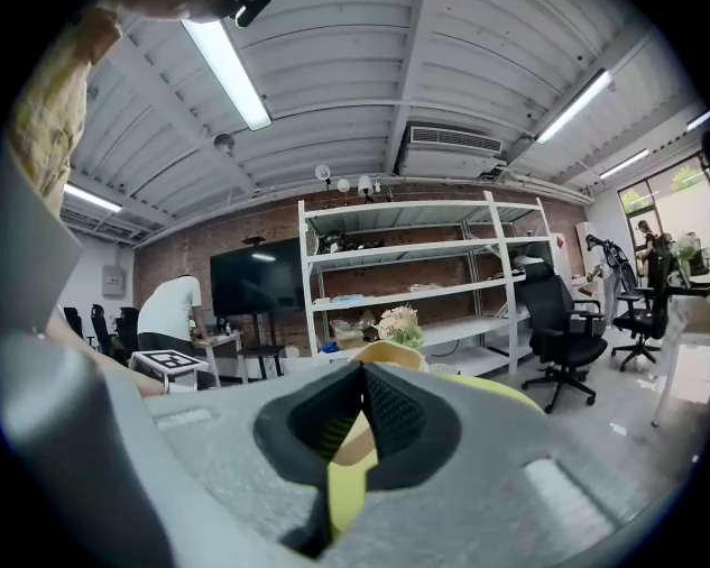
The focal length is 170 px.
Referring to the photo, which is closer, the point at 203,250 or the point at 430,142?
the point at 430,142

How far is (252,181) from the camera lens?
2.227 metres

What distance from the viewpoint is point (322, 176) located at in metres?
1.594

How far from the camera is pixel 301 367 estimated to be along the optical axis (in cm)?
209.9

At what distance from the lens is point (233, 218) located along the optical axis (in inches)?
91.07

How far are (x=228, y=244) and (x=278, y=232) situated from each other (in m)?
0.914

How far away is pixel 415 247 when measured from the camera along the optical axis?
1497 millimetres

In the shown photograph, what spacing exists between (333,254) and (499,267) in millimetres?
2458

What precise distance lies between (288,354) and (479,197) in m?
3.789

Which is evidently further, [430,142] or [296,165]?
[296,165]

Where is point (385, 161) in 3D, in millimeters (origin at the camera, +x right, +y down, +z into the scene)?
(438, -1796, 2120)

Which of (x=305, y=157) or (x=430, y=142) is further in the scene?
(x=305, y=157)

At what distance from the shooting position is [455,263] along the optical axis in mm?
2147

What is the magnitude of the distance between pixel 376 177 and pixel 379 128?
66.1 centimetres

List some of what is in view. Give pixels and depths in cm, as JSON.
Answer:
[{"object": "container", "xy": [385, 353], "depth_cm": 26.3}]

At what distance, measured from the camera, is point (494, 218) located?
1.473 metres

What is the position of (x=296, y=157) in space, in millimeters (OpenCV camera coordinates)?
(-825, -1759, 1967)

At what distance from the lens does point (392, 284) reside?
2.155 metres
